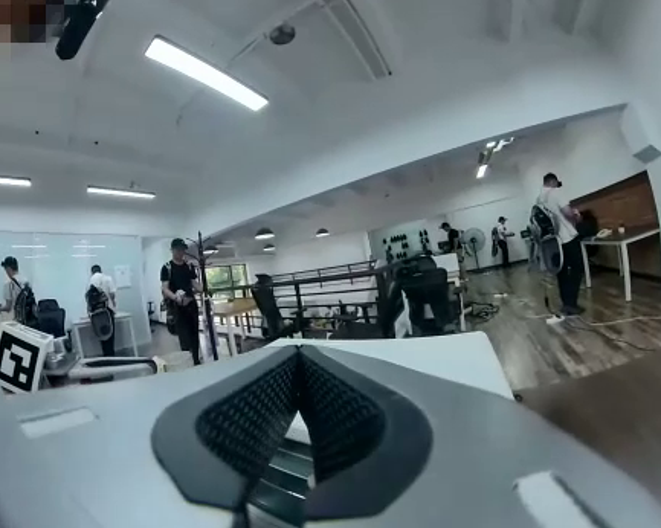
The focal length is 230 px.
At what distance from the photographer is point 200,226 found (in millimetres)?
4542

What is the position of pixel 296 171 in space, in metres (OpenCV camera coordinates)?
(-0.485, -1.364, 3.183)

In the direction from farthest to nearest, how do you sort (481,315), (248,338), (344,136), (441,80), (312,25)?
(248,338) → (481,315) → (344,136) → (441,80) → (312,25)

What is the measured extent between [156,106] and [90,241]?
3043 mm

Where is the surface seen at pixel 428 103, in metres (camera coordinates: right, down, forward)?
(1.184, -1.814, 2.193)

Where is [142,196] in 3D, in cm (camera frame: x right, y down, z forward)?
(-341.2, -116.0, 325.6)

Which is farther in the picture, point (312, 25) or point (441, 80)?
point (441, 80)

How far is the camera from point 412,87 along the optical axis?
223.1 cm

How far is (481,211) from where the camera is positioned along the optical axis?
438.1cm

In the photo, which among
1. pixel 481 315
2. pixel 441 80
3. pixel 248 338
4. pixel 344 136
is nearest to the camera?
pixel 441 80

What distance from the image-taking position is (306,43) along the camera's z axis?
1841mm

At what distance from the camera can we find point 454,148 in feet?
7.12

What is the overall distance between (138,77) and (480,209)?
6.22 meters

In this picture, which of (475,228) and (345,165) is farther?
(475,228)

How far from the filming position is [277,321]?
8.773 ft

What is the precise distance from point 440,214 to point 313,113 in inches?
124.25

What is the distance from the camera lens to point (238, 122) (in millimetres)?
3053

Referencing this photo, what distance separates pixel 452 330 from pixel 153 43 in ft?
11.46

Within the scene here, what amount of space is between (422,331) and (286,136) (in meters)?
3.28

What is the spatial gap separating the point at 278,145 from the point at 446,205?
3470 mm

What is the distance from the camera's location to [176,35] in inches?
51.36

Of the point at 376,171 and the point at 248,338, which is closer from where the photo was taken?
the point at 376,171

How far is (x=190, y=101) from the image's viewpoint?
2.31 m
